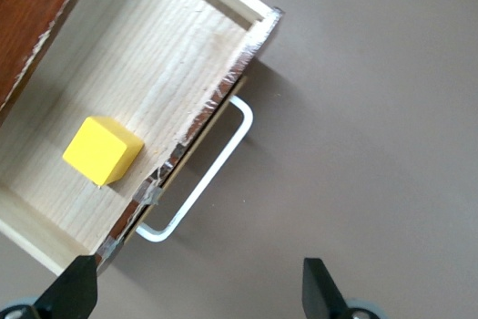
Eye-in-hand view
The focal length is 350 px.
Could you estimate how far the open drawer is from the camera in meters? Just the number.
0.378

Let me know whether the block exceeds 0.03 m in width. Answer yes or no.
yes

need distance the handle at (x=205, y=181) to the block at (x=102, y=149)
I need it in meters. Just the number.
0.102

